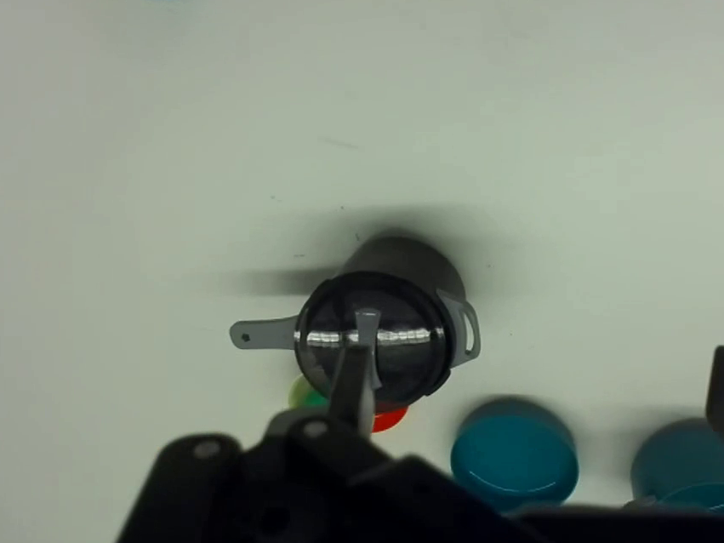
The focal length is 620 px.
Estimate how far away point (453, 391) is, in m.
0.575
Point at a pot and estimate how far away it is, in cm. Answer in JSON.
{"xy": [399, 257], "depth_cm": 46.8}
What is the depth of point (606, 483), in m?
0.588
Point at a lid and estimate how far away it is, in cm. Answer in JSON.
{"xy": [409, 365], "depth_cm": 45.9}
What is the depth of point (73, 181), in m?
0.548
